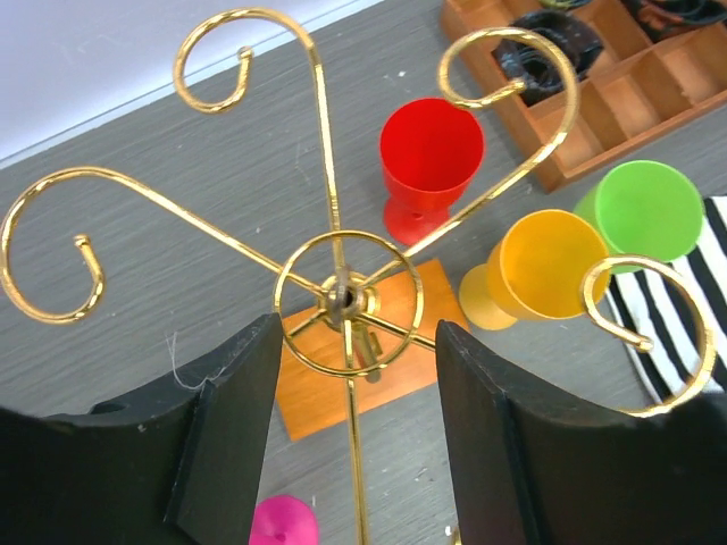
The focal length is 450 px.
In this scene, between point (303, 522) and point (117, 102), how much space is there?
534 mm

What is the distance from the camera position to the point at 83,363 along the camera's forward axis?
0.48 meters

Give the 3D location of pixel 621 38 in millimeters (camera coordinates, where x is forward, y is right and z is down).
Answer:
(524, 308, -282)

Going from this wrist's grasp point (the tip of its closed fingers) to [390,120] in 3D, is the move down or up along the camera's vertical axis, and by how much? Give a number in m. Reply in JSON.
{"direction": "up", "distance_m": 0.141}

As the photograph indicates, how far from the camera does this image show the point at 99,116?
1.787ft

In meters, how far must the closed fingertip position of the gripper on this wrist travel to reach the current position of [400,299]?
0.33

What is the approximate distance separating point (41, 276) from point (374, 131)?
1.379 ft

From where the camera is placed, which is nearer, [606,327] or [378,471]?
[606,327]

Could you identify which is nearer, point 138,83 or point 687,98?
point 687,98

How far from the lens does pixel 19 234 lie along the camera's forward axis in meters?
0.51

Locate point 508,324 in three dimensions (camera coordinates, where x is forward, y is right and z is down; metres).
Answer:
(0.484, 0.158, 0.054)

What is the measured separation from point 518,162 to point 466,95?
106 millimetres

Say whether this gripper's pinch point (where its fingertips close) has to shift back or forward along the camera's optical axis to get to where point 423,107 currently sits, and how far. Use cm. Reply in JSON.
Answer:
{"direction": "forward", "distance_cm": 21.7}

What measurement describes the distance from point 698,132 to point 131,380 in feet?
2.35

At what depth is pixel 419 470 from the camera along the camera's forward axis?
0.46 meters

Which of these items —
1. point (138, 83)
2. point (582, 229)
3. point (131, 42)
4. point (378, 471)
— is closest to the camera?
point (582, 229)

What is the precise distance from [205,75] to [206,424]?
1.886 ft

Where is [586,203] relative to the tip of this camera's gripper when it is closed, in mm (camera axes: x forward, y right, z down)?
(209, 183, -74)

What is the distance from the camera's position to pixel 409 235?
0.50 m

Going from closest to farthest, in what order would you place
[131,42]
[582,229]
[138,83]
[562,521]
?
1. [562,521]
2. [582,229]
3. [131,42]
4. [138,83]

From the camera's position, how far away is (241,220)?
51.3 cm

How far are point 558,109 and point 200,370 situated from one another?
55.6 cm

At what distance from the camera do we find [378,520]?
1.470 feet

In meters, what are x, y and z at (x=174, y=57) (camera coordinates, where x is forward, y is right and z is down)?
(0.535, -0.230, -0.264)

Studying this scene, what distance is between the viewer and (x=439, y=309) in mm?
470

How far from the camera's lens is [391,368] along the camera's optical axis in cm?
45.8

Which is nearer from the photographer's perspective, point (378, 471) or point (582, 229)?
point (582, 229)
